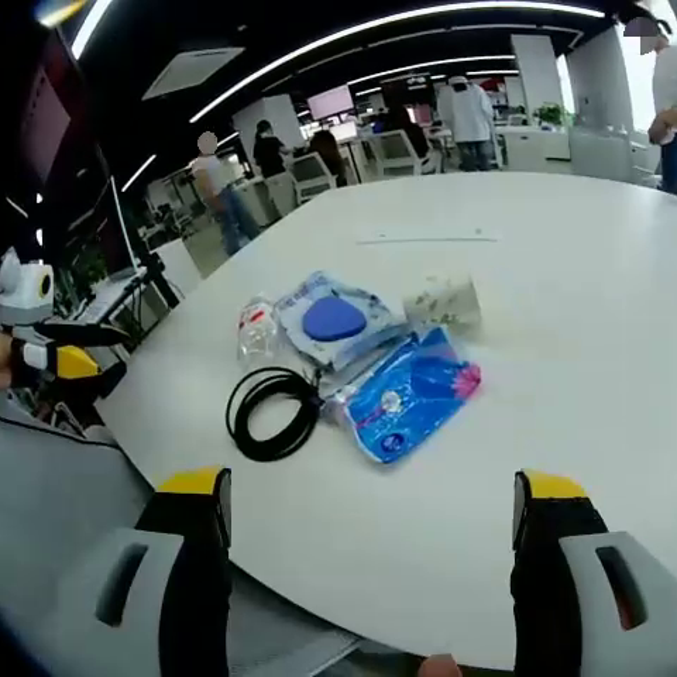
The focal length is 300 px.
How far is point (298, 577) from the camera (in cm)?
17.7
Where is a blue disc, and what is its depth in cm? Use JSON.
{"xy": [332, 318], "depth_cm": 40.3}
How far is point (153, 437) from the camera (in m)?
0.334
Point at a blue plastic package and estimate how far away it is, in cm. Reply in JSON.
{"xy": [422, 384], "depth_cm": 27.8}
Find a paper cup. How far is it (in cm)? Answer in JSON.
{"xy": [447, 302], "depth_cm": 30.4}
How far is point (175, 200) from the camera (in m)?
4.256
